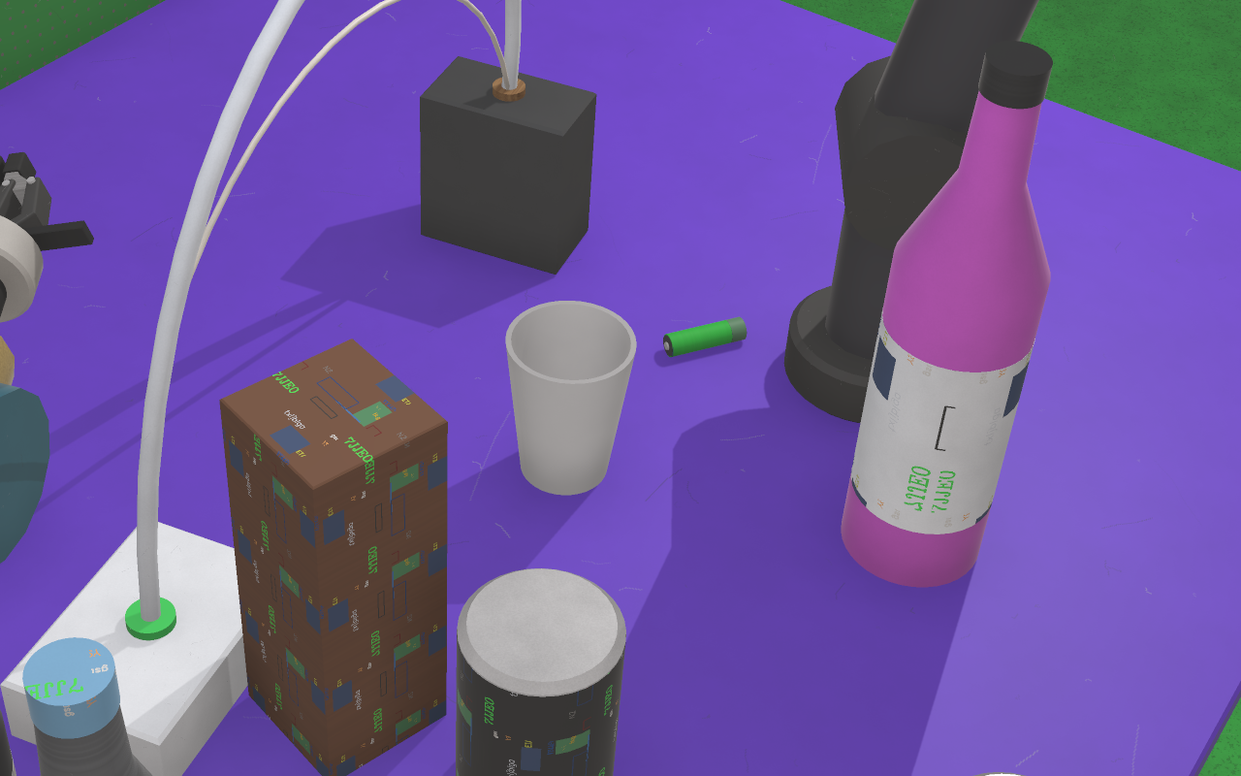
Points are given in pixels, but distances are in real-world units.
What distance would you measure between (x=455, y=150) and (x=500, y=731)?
455 mm

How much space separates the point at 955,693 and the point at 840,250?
26.5 centimetres

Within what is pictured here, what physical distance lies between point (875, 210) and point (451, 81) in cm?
29.6

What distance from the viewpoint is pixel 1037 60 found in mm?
846

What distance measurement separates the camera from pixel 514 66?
3.746 feet

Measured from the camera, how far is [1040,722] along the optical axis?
3.111 feet

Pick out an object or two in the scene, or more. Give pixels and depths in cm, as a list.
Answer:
- cup (563, 409): 99.8 cm
- box (340, 554): 80.2 cm

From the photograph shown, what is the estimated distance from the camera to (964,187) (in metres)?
0.882

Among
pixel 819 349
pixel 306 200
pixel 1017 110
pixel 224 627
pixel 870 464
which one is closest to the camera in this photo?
pixel 1017 110

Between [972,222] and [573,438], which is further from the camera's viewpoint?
[573,438]

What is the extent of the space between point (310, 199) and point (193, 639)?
42.1 centimetres

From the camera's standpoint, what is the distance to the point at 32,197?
1063mm

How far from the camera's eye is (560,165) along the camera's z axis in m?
1.144

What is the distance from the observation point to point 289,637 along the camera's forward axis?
33.63 inches

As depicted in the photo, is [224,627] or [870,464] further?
[870,464]

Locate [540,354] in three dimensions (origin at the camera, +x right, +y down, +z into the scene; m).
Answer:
(-0.044, -0.018, 1.046)

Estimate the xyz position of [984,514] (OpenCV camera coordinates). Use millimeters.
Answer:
(191, 66, 998)

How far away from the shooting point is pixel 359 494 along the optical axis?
2.586ft
